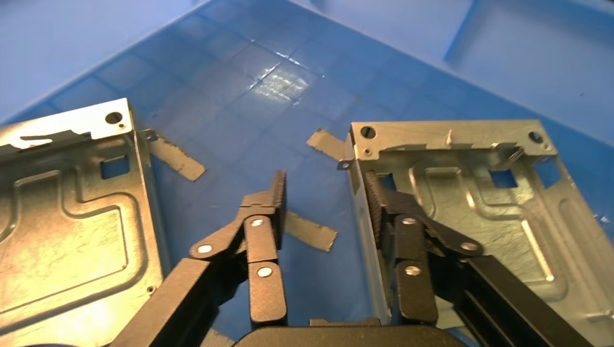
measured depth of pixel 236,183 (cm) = 23.1
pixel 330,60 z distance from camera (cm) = 30.7
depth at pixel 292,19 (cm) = 33.4
